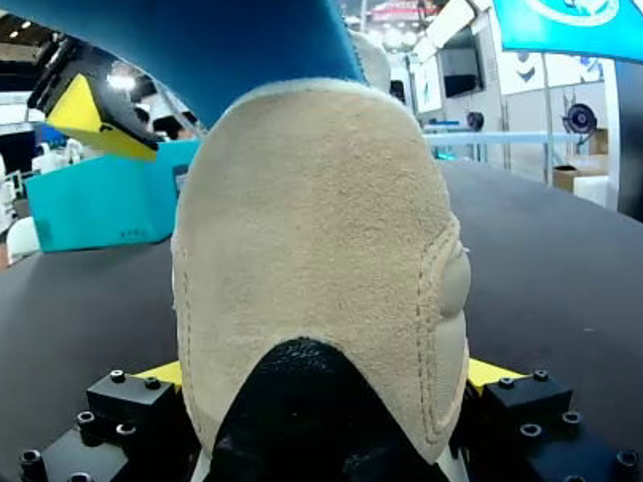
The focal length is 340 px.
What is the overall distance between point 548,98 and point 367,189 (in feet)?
5.12

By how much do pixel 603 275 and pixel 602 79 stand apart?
11.082 ft

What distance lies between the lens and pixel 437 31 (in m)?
4.70

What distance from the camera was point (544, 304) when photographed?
188 mm

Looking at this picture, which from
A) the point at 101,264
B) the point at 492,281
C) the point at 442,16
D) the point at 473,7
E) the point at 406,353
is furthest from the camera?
the point at 442,16

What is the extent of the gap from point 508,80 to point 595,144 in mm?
2372

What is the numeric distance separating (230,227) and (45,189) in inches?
22.94

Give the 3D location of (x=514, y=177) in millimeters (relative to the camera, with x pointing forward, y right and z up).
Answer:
(601, 394, 126)

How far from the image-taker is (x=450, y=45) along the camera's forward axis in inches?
190.02

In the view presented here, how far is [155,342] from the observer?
8.10 inches

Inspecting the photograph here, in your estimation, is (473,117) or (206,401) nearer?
(206,401)

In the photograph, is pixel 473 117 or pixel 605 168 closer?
pixel 605 168

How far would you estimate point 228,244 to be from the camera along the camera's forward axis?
68 millimetres

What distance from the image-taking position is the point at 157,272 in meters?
0.34

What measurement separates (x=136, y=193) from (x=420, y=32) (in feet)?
20.10

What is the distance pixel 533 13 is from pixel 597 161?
1.14m

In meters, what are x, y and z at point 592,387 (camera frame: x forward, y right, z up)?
(0.110, 0.128, -0.072)

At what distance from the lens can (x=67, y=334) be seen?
8.36 inches

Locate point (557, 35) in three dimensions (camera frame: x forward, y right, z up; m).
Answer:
(0.949, 0.977, 0.844)

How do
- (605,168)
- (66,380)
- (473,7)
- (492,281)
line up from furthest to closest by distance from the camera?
(473,7) → (605,168) → (492,281) → (66,380)

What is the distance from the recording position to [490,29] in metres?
3.99

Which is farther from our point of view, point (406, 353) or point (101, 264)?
point (101, 264)

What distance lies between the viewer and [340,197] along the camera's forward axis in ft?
0.21
